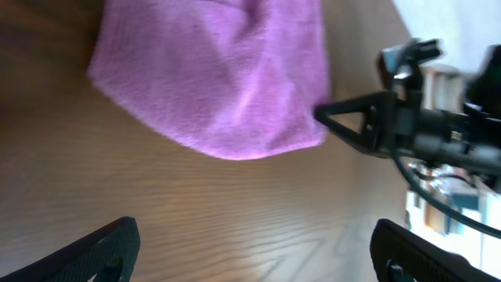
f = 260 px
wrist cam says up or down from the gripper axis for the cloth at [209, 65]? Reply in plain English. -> Go up to aim at the cloth at [209, 65].
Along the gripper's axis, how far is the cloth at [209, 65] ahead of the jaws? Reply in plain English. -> Around 14.6 cm to go.
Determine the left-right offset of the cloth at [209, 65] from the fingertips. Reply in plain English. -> 3.5 cm left.
